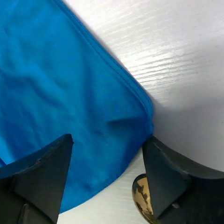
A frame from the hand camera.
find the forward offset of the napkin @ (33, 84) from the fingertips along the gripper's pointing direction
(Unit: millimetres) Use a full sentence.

Looking down the gripper's axis, the fingertips are behind the napkin @ (33, 84) by 72 mm.

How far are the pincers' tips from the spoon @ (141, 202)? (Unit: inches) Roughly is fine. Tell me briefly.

Measured from the fingertips, the spoon @ (141, 202) is 3 in away.

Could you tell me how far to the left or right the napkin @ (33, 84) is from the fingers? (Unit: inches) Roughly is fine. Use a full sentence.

The TCP must translate sideways to align with the napkin @ (33, 84), by 3 in left.

